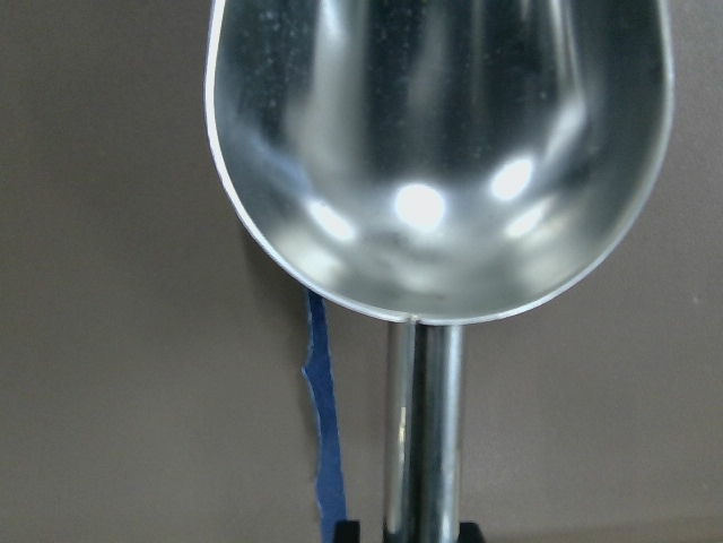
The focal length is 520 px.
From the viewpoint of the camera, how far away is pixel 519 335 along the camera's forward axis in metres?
0.168

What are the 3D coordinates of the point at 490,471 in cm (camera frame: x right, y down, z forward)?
(4.4, 7.0, 18.1)

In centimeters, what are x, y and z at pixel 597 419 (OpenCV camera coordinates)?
(7.9, 5.0, 17.6)

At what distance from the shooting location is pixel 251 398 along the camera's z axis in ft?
0.570

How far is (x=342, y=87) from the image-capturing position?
143mm

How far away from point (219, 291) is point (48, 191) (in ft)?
0.191

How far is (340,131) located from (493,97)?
1.72 inches

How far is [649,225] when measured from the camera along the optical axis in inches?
6.28

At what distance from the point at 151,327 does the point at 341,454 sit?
0.076 metres

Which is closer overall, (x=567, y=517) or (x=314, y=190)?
(x=314, y=190)

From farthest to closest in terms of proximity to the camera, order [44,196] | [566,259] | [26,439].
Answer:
[26,439], [44,196], [566,259]

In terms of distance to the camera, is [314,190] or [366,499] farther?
[366,499]

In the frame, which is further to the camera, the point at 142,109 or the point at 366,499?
the point at 366,499

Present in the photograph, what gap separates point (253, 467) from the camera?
7.11 inches

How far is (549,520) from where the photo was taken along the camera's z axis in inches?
7.35

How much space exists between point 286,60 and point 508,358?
113mm

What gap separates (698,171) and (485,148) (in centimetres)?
6.7

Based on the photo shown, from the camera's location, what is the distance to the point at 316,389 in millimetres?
173

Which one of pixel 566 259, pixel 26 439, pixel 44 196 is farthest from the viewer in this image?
pixel 26 439

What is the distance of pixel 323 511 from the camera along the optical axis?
0.608 feet

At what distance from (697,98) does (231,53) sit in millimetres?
131

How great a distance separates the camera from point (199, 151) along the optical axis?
0.153m

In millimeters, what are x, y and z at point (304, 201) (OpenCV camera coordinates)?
(-15, -18, 136)
